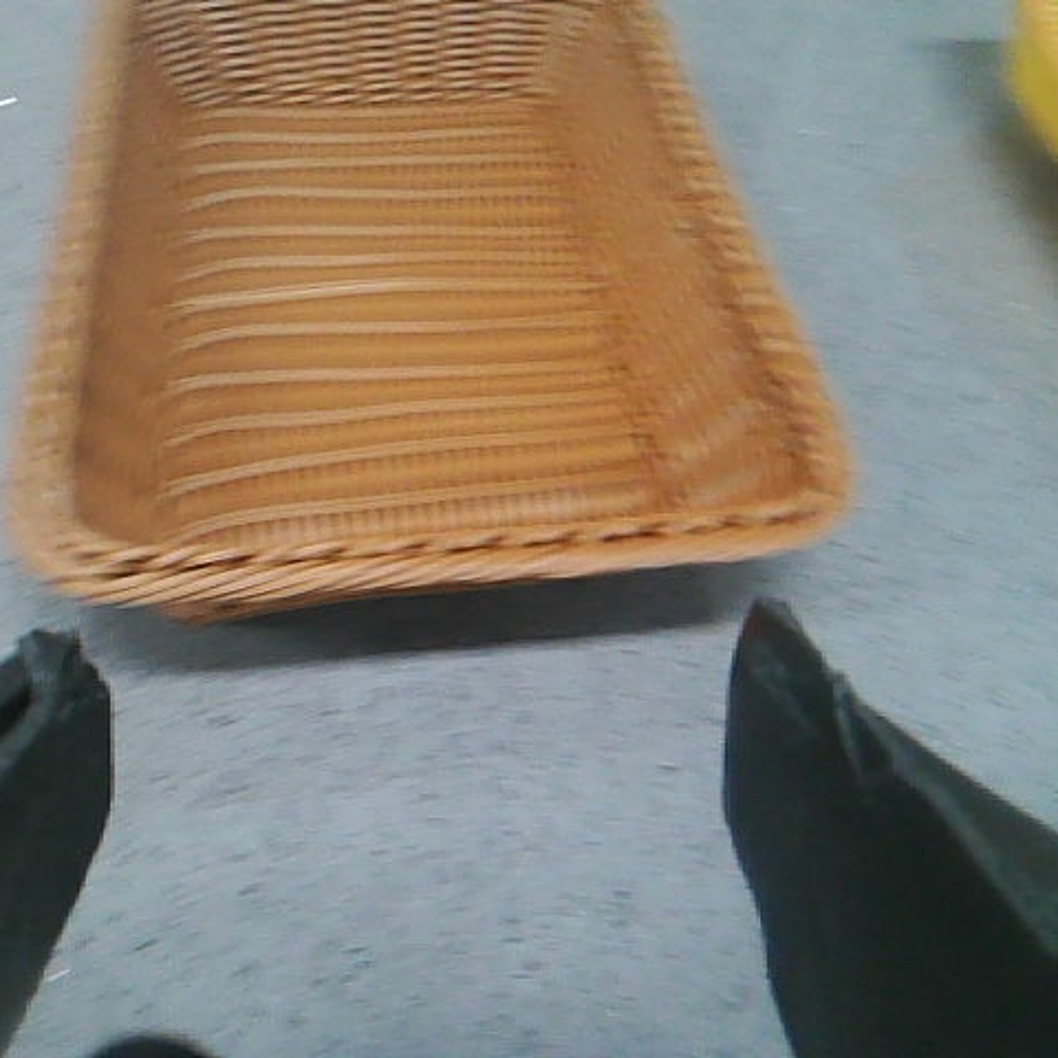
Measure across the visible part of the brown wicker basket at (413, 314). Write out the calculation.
True span ≈ 23.9 cm
Edge pixels: (47, 309), (785, 309)
Span in the image = 785 - 47 = 738 px
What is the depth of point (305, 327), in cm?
42.0
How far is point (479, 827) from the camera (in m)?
0.311
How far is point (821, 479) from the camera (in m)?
0.318
